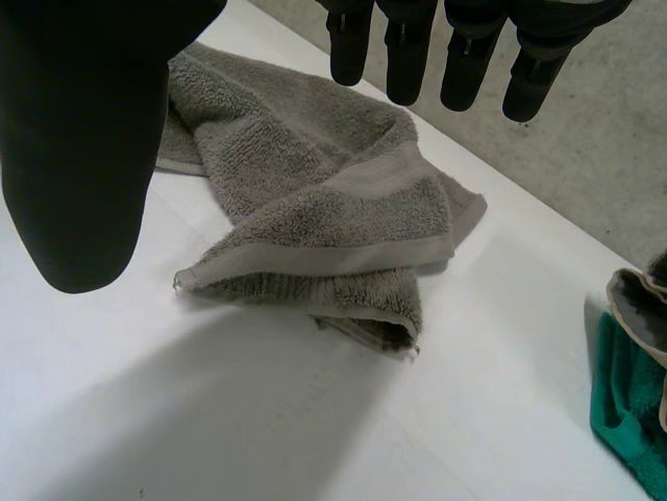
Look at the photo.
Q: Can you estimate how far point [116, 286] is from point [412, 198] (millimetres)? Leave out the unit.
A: 208
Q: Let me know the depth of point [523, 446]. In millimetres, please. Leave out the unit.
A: 221
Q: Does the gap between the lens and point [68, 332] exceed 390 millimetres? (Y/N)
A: N
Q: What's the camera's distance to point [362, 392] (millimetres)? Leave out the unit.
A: 201
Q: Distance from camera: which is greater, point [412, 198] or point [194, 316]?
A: point [412, 198]
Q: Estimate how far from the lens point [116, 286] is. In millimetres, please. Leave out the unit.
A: 188
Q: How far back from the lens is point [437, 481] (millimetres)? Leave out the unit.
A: 183
